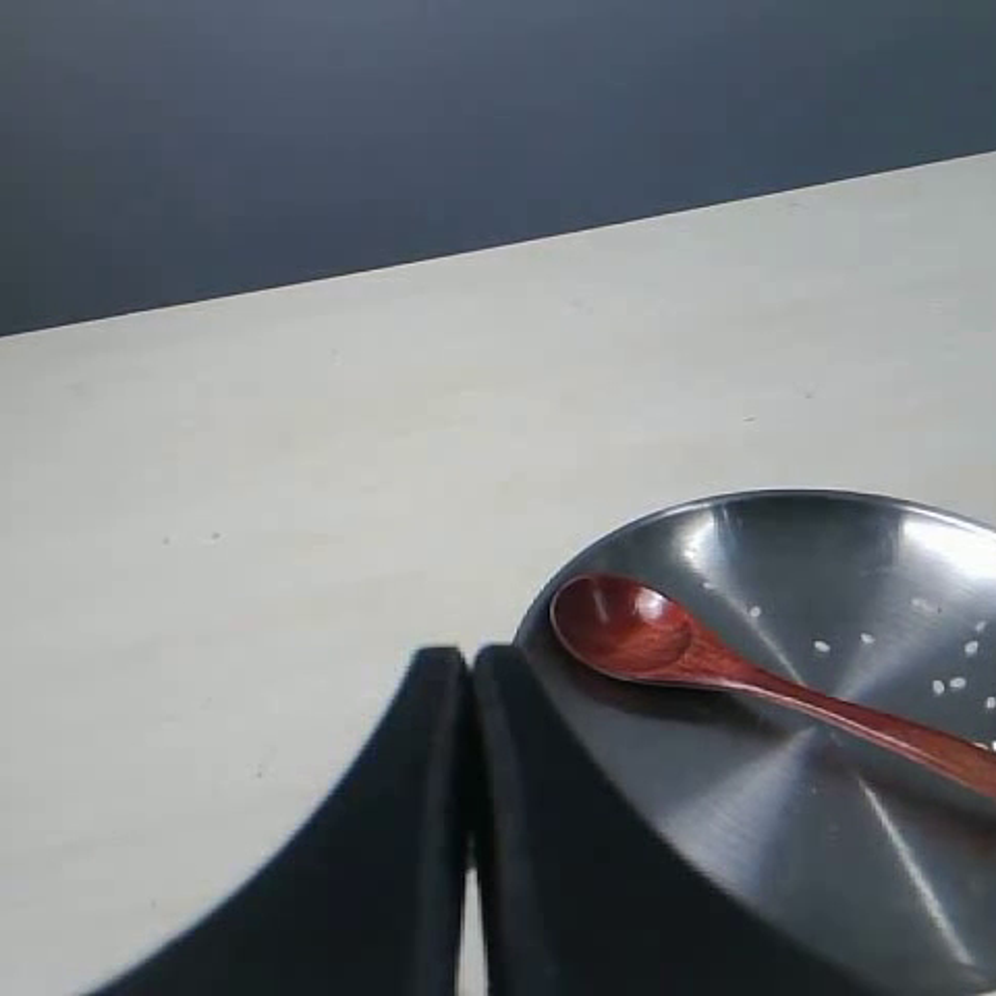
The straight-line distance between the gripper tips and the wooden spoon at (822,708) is 23 centimeters.
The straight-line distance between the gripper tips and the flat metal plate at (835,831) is 22 centimeters.
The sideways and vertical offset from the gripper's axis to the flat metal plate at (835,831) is 11 centimeters right and 13 centimeters down.
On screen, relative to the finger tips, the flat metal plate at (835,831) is lower.
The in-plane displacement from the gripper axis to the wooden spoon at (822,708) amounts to 11 centimeters right and 11 centimeters down.
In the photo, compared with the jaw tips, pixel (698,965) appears lower.
